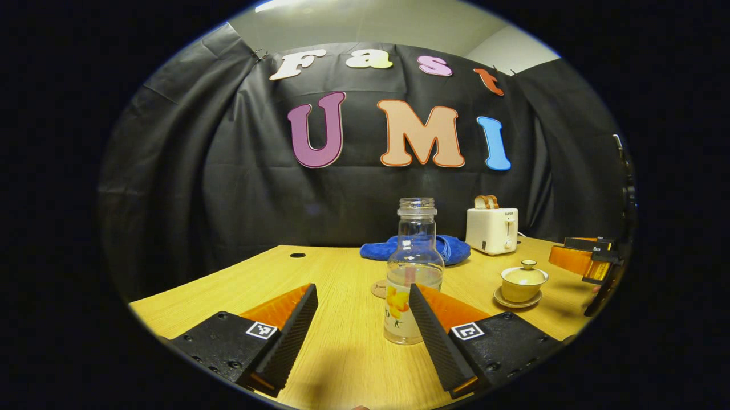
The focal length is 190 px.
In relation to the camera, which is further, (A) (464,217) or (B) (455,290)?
(A) (464,217)

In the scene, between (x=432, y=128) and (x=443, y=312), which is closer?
(x=443, y=312)

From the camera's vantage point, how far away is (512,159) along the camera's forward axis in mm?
581

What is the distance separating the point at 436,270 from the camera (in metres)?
0.143

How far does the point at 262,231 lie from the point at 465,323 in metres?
0.723

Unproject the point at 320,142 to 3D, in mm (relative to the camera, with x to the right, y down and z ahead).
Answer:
(-159, -273, 603)

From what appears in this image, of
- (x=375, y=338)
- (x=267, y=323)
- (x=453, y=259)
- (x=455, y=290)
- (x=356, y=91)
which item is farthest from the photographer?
(x=356, y=91)

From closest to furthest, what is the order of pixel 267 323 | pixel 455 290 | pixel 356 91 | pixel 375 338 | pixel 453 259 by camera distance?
pixel 267 323 < pixel 375 338 < pixel 455 290 < pixel 453 259 < pixel 356 91

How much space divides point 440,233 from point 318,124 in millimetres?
645

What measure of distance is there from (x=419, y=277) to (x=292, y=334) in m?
0.111

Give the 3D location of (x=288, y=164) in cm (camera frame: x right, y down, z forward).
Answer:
(-28.3, -18.9, 61.9)

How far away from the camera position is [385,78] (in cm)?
58.0

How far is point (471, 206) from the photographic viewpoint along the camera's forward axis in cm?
60.9

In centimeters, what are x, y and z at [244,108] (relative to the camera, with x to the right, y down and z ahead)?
(-53.6, -51.3, 56.2)

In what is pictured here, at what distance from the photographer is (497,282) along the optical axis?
0.851 feet

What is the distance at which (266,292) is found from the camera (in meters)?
0.272

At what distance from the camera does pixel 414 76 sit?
1.898 ft

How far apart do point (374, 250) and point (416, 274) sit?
0.382 m

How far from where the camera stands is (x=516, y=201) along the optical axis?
579 mm

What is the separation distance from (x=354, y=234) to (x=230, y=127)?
2.482 ft

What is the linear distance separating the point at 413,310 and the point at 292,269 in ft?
1.217

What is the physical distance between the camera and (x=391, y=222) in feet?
2.065

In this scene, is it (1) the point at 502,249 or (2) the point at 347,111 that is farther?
(2) the point at 347,111
